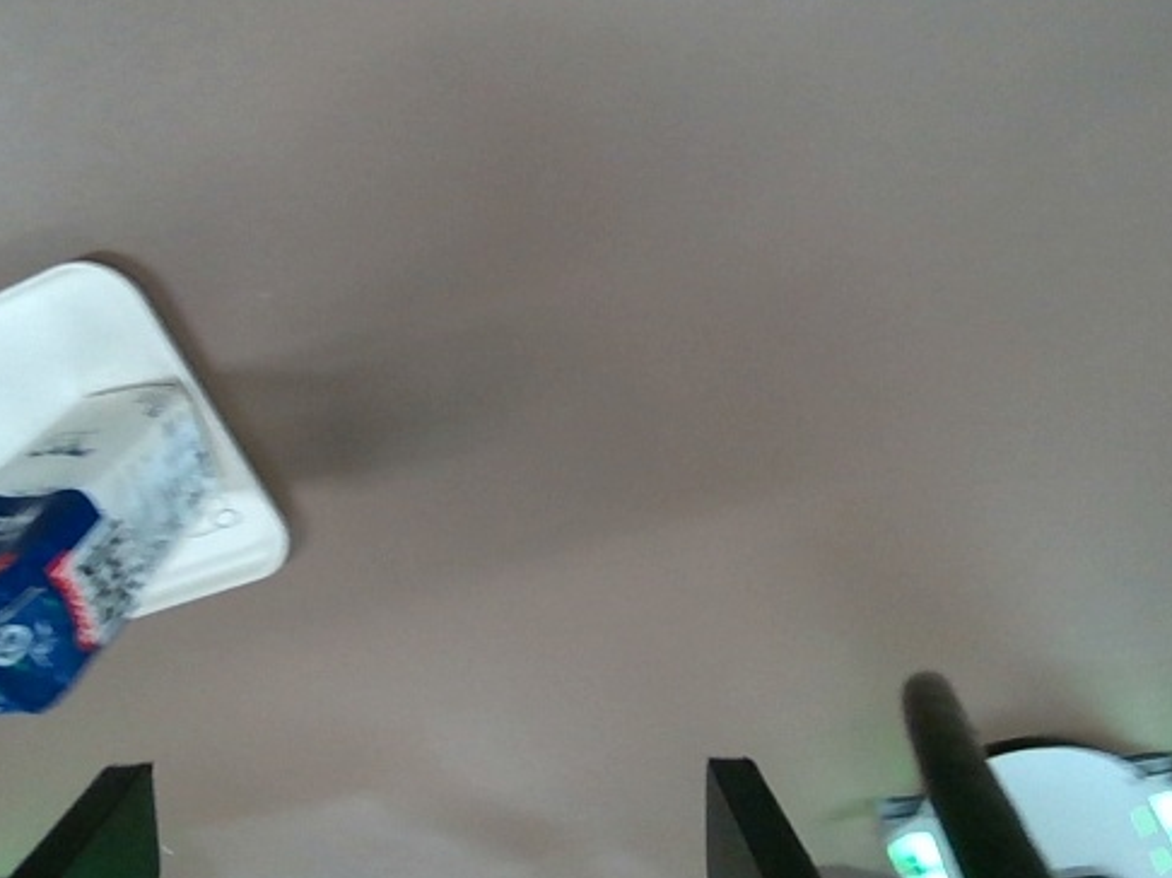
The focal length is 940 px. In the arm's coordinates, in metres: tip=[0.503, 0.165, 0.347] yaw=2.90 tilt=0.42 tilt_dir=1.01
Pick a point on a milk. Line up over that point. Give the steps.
Milk: pixel (15, 577)
Where the gripper would land: (557, 218)
Offset right in the image ~ -0.212 m
Offset up in the image ~ -0.107 m
Image right, in the arm's axes = (cos(yaw), sin(yaw)) = (cos(2.90), sin(2.90)) = (-0.971, 0.239)
Image up, in the arm's axes = (-sin(yaw), cos(yaw)) = (-0.239, -0.971)
Move = offset right * image right + offset up * image up = -0.212 * (-0.971, 0.239) + (-0.107) * (-0.239, -0.971) = (0.231, 0.053) m
New position = tip + move = (0.503, 0.165) + (0.231, 0.053) = (0.734, 0.218) m
Length of the move = sqrt(0.231**2 + 0.053**2) = 0.237 m
Lined up before the move (within 0.02 m)? 0.237 >= 0.02, so no
